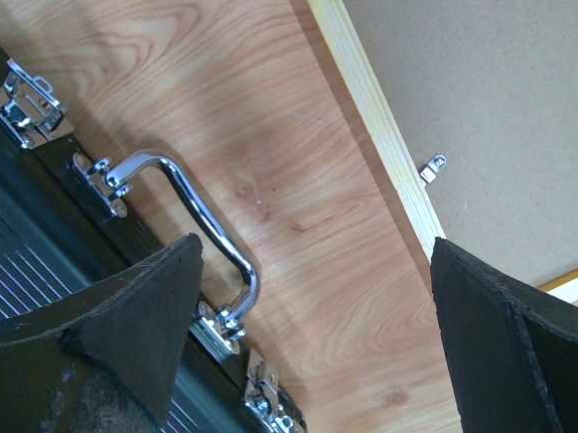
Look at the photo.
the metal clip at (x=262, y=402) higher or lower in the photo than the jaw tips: Lower.
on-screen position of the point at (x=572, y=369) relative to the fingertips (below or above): Below.
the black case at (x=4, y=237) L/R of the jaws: Left.
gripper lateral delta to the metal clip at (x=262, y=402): Left 1 inch.
